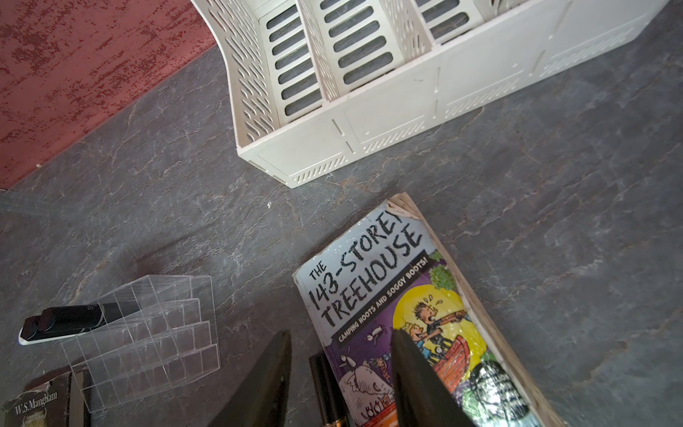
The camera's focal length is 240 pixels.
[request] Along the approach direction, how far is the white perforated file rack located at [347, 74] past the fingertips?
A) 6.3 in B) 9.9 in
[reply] B) 9.9 in
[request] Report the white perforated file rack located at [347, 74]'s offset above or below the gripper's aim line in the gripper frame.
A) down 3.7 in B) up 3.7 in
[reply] B) up 3.7 in
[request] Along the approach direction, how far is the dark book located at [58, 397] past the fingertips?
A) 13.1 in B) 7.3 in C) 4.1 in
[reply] C) 4.1 in
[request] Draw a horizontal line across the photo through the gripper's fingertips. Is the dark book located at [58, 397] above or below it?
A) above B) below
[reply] B) below
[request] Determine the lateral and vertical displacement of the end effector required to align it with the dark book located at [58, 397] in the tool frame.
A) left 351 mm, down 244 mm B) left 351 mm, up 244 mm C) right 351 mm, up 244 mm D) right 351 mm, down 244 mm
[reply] A) left 351 mm, down 244 mm
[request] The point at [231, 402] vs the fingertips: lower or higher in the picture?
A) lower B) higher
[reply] A) lower
